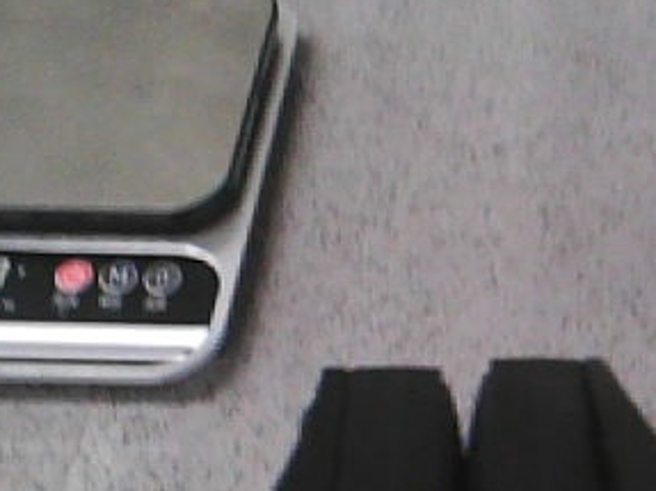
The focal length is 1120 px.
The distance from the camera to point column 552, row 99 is 46.8 centimetres.
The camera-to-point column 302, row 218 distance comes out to 42.8 centimetres.
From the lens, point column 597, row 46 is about 49.1 centimetres away.
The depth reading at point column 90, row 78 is 43.9 centimetres.
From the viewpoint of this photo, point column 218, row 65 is 44.0 centimetres away.
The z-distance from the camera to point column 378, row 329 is 38.8 centimetres.
